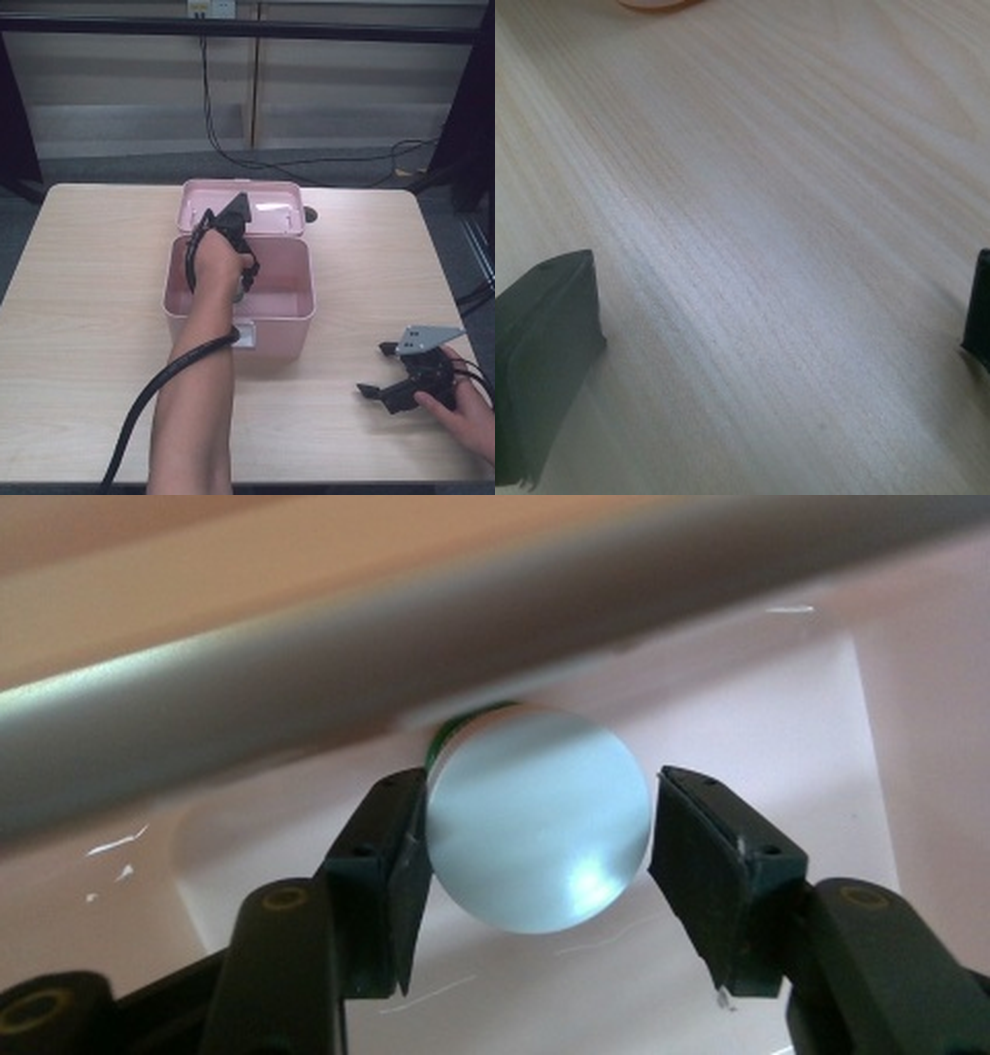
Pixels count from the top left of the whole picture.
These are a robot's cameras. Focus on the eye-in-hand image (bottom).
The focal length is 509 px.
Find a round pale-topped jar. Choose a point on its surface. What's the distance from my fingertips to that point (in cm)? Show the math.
Where the fingertips would meet: at (538, 809), depth ≈ 11.4 cm
Round pale-topped jar: at (538, 820), depth ≈ 8.3 cm
Ahead = object depth − fingertip depth = 8.3 − 11.4 = -3.1 cm
Right of the fingertips ≈ -0.3 cm
Down from the fingertips ≈ 0.0 cm
Straight-line distance = √(ahead² + right² + down²) = √((-3.1)² + (-0.3)² + 0.0²) = 3.1 cm
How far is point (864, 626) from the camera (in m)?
0.145
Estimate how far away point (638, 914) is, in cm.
15.3
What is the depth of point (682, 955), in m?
0.158
